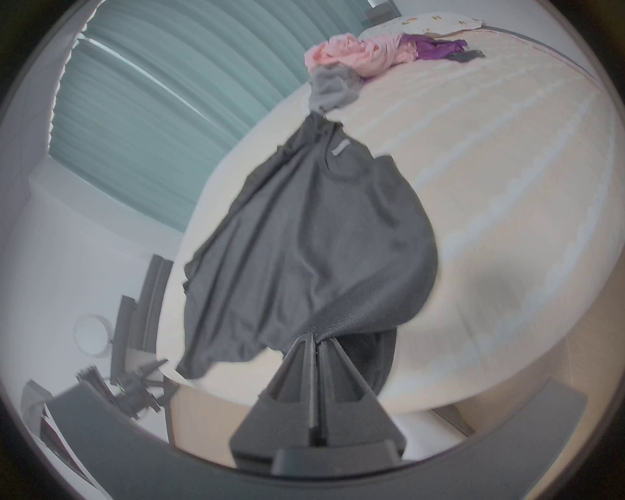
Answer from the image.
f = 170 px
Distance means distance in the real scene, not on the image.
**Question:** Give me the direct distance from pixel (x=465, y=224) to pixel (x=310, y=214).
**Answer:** 17.8 centimetres.

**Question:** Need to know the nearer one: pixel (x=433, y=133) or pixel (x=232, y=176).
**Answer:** Pixel (x=433, y=133).

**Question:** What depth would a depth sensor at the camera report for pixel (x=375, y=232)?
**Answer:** 15.9 centimetres.

